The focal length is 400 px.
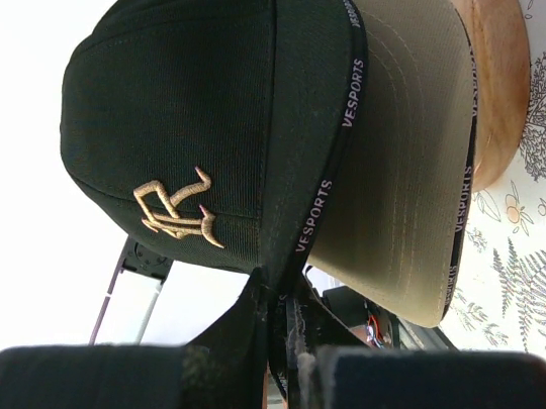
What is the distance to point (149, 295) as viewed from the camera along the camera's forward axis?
1.607 feet

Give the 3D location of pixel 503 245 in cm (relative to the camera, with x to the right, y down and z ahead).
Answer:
(14.8, 2.7, 24.8)

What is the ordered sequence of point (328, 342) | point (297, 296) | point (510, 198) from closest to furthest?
1. point (328, 342)
2. point (297, 296)
3. point (510, 198)

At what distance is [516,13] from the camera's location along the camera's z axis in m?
0.20

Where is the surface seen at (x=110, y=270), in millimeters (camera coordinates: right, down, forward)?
(-347, 141, 847)

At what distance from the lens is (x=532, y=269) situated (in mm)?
224

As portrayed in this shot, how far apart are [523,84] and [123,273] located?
0.43 m

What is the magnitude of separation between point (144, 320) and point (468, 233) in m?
0.40

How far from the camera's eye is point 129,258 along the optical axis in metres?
0.47

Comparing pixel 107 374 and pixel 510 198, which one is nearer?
pixel 107 374

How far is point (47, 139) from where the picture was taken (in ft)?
2.47

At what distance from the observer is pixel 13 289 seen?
2.729ft

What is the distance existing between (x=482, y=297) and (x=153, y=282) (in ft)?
1.19

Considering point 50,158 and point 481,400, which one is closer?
point 481,400

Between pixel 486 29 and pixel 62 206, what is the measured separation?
80.1cm

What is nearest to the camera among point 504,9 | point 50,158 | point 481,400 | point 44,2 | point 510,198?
point 481,400

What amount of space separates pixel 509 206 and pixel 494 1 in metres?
0.11

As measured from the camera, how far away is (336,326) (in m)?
0.09

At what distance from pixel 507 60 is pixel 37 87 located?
2.519ft

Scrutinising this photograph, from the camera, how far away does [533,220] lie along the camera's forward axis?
0.706 feet

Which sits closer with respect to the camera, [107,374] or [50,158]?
[107,374]

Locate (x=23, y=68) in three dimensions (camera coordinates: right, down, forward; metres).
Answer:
(-0.440, -0.241, 0.713)

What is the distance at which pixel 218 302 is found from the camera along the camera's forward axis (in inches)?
35.58
